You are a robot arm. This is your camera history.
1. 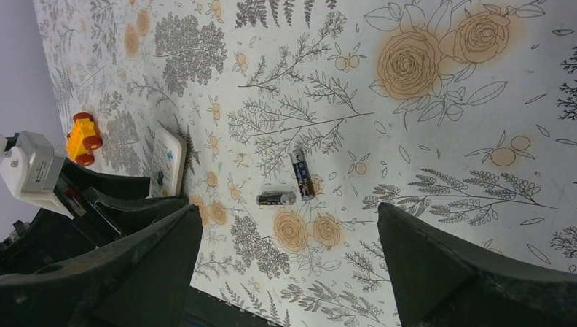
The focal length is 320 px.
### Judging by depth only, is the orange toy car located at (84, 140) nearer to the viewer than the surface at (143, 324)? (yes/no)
no

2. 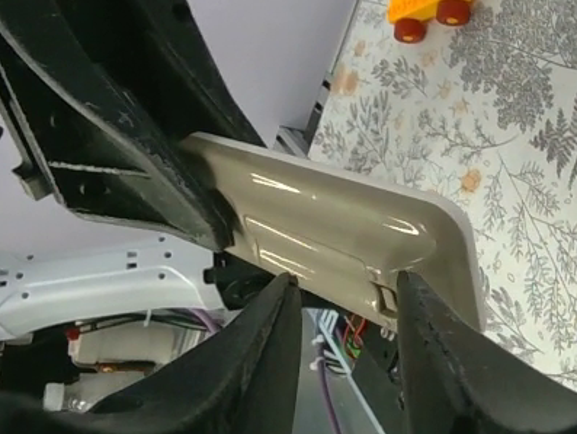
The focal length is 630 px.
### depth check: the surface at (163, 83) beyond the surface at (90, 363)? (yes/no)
no

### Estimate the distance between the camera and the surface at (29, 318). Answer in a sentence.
The surface at (29, 318) sits 53.5 centimetres from the camera.

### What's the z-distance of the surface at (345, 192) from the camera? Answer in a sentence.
From the lens, the surface at (345, 192) is about 17.4 centimetres away.

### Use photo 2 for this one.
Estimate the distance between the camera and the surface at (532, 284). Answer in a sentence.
The surface at (532, 284) lies at roughly 40.7 centimetres from the camera.

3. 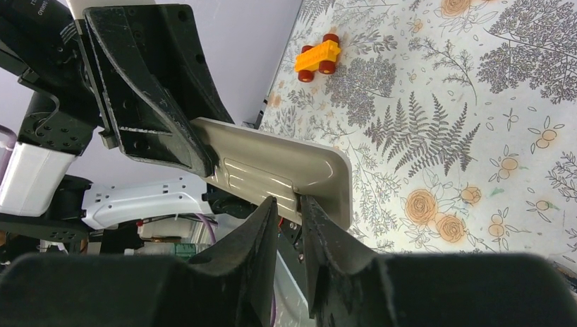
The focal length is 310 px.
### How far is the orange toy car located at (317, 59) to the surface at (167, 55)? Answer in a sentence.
The distance from the orange toy car located at (317, 59) to the surface at (167, 55) is 33.1 centimetres.

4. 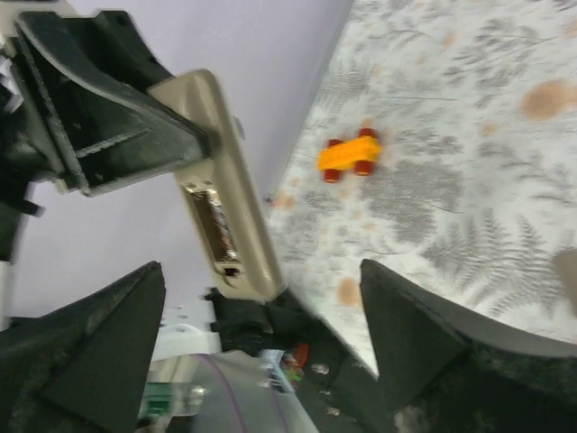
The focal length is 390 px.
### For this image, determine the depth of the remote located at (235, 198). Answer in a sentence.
The distance from the camera to the remote located at (235, 198) comes out to 20.3 centimetres.

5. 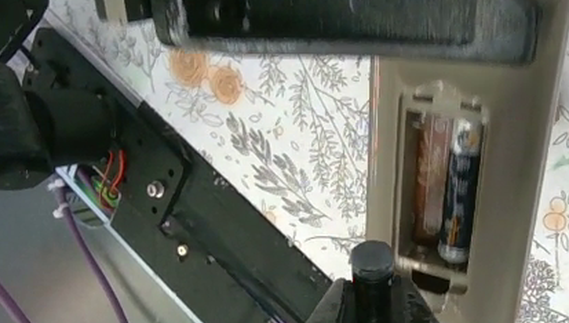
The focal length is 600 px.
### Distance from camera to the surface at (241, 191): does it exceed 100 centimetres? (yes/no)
no

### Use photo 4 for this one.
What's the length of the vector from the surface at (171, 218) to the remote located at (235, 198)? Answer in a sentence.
A string stretched from the surface at (171, 218) to the remote located at (235, 198) would measure 59.3 centimetres.

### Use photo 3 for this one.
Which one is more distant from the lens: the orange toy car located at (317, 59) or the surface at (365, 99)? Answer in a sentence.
Of the orange toy car located at (317, 59) and the surface at (365, 99), the more distant from the viewpoint is the orange toy car located at (317, 59).

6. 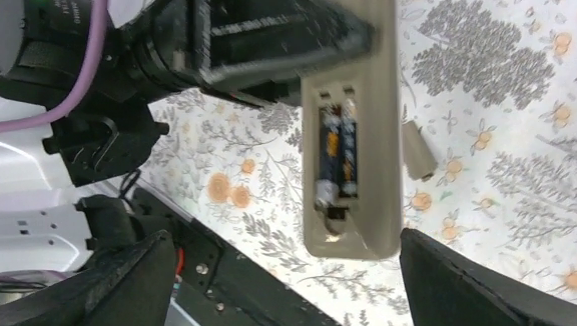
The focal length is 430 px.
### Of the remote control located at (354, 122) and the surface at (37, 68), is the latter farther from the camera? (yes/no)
yes

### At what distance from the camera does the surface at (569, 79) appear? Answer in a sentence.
In camera coordinates, the surface at (569, 79) has a depth of 35.0 centimetres.

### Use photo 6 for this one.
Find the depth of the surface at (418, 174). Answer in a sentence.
The distance between the lens and the surface at (418, 174) is 40.7 centimetres.

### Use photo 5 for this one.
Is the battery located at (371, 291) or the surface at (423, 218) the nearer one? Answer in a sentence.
Of the battery located at (371, 291) and the surface at (423, 218), nearest the camera position is the battery located at (371, 291).

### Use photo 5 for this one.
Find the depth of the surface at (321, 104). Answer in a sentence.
The distance from the camera to the surface at (321, 104) is 41.2 centimetres.

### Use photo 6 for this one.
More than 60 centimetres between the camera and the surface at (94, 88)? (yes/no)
no

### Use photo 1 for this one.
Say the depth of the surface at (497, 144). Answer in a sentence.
The scene depth at the surface at (497, 144) is 17.5 centimetres.

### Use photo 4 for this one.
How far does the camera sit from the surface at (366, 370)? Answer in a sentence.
Relative to the camera, the surface at (366, 370) sits at a depth of 47.1 centimetres.

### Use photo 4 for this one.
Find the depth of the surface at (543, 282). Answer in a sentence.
The camera sees the surface at (543, 282) at a depth of 34.5 centimetres.

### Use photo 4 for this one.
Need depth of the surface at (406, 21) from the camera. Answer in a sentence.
The estimated depth of the surface at (406, 21) from the camera is 55.5 centimetres.

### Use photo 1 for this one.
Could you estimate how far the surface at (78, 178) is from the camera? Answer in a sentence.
The scene depth at the surface at (78, 178) is 33.5 centimetres.

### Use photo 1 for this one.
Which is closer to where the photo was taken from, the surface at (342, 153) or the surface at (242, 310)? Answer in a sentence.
Depth-wise, of the surface at (342, 153) and the surface at (242, 310), the nearer is the surface at (342, 153).

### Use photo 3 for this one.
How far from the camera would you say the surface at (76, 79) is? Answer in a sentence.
The estimated depth of the surface at (76, 79) from the camera is 28.3 centimetres.

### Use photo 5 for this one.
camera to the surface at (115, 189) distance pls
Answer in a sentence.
The camera is separated from the surface at (115, 189) by 54.3 centimetres.

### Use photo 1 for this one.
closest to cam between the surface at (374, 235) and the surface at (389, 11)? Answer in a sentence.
Looking at the surface at (374, 235) and the surface at (389, 11), the camera sits closer to the surface at (389, 11).

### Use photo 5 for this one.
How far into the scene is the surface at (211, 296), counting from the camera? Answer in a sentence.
From the lens, the surface at (211, 296) is about 49.6 centimetres away.

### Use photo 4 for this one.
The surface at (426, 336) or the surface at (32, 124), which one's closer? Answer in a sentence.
In the comparison between the surface at (32, 124) and the surface at (426, 336), the closer to the camera is the surface at (426, 336).

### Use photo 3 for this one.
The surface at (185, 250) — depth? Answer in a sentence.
Looking through the camera, the surface at (185, 250) is about 78.7 centimetres away.

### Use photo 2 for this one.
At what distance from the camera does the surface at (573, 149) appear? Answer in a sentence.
Measured from the camera, the surface at (573, 149) is 39.1 centimetres away.

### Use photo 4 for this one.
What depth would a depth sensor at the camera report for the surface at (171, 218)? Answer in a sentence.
The surface at (171, 218) appears at a camera distance of 76.0 centimetres.

